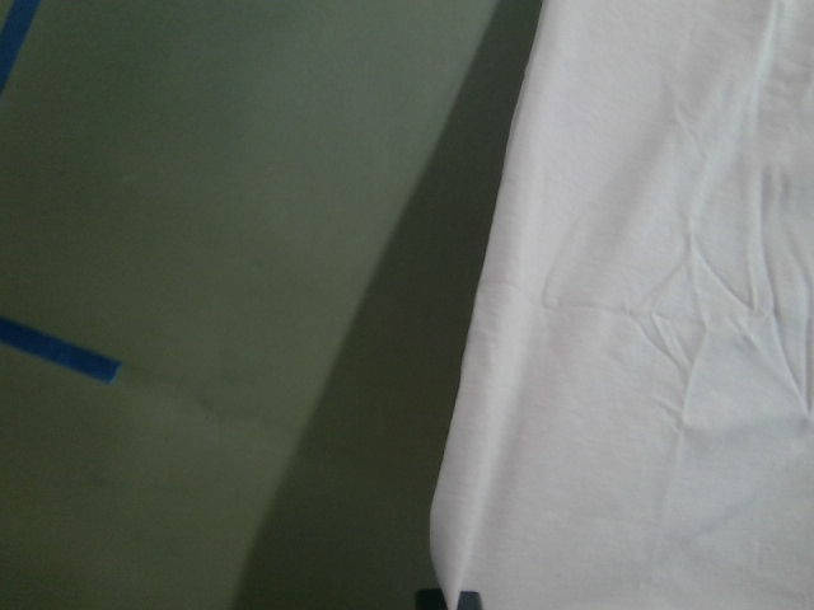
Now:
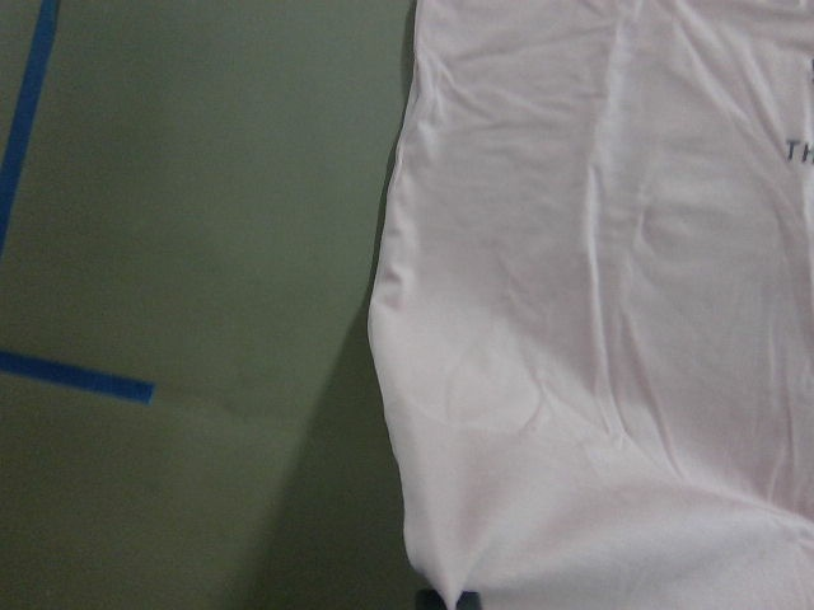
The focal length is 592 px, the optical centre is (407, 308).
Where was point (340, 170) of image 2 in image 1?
[378, 148]
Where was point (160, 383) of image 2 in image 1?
[128, 363]
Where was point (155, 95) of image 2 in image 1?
[177, 26]
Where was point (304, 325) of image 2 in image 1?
[307, 322]
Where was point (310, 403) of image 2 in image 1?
[299, 414]
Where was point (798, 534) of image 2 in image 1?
out of view
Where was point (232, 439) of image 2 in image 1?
[200, 441]
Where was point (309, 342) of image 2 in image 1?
[310, 343]
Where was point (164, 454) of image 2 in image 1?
[119, 447]
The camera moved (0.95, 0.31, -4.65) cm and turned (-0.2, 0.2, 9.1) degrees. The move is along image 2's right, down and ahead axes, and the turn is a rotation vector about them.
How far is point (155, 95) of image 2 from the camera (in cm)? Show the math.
In image 1: (177, 26)
Lens distortion: small
With the camera's turn undone = (177, 26) rotated by (0.2, -0.2, -9.1) degrees = (132, 63)
Shift in y = 63 - 95 = -32 px
Pixels from centre = 63 - 308 = -245 px
Depth = (focal length · move down - pixels from centre · move ahead) / shift = (592 · 0.31 - (-245) · (-4.65)) / (-32) = (183.52 - 1139.25) / (-32) = -955.73 / (-32) = 29.9 cm
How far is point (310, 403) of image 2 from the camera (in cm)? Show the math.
In image 1: (299, 414)
Lens distortion: small
With the camera's turn undone = (299, 414) rotated by (0.2, -0.2, -9.1) degrees = (315, 428)
Shift in y = 428 - 403 = 25 px
Pixels from centre = 428 - 308 = 120 px
Depth = (focal length · move down - pixels from centre · move ahead) / shift = (592 · 0.31 - 120 · (-4.65)) / 25 = (183.52 - (-558)) / 25 = 741.52 / 25 = 29.7 cm
